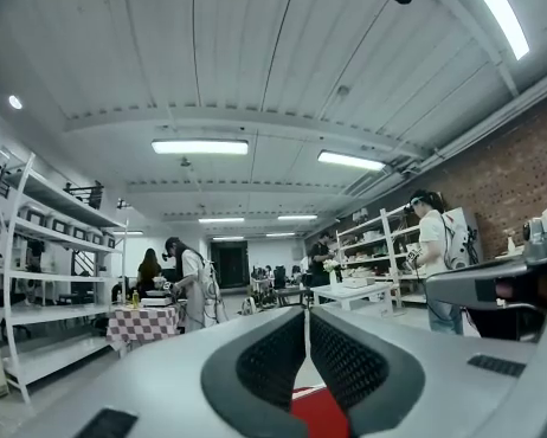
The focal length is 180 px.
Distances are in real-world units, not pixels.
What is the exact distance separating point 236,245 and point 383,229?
15.081 feet

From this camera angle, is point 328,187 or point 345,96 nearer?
point 345,96

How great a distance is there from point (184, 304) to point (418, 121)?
13.442 feet

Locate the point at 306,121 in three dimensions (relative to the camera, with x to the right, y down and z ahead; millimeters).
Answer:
(401, -1311, 2166)

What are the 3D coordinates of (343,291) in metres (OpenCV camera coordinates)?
(0.679, 0.734, 1.598)

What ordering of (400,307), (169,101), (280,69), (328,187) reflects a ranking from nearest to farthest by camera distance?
(280,69)
(169,101)
(400,307)
(328,187)

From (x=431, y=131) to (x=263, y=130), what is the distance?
289.0cm

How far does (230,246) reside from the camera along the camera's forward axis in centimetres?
611.3

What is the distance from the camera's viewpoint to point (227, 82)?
5.462 ft

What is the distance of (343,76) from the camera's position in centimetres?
154.0

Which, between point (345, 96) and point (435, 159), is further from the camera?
point (435, 159)

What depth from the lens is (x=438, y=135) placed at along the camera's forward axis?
2198mm

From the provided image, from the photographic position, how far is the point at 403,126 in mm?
2149

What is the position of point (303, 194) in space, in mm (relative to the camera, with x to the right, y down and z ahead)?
(758, -622, 4444)

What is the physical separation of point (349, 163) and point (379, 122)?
80.0 cm

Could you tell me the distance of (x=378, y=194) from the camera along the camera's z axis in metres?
4.06

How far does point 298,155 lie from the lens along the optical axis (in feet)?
10.02

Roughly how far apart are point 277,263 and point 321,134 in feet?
15.76

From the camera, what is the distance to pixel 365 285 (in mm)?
1644

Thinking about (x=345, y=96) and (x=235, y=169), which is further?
(x=235, y=169)

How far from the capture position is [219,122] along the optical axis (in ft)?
6.52

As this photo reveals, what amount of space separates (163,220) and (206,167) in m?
2.68

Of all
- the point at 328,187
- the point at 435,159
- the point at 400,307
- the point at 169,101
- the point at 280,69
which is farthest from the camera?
the point at 328,187
